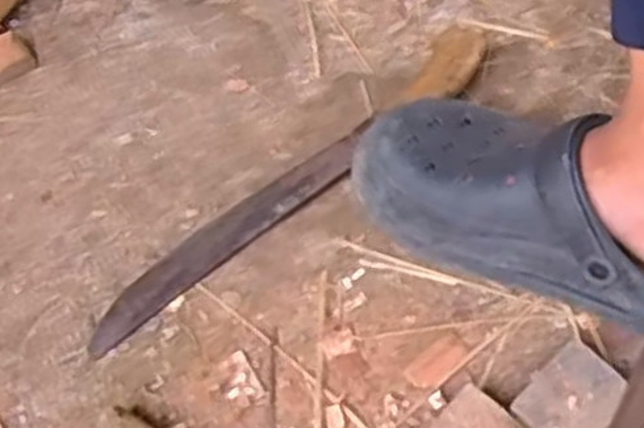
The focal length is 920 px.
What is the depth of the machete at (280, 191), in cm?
66.7
